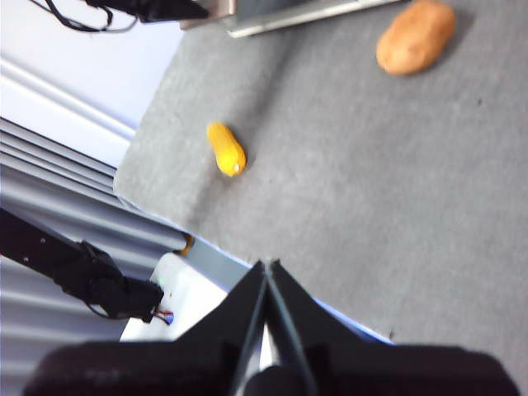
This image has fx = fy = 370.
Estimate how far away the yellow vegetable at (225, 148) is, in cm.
60.0
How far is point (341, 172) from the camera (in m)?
0.46
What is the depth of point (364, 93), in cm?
48.3
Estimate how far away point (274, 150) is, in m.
0.56
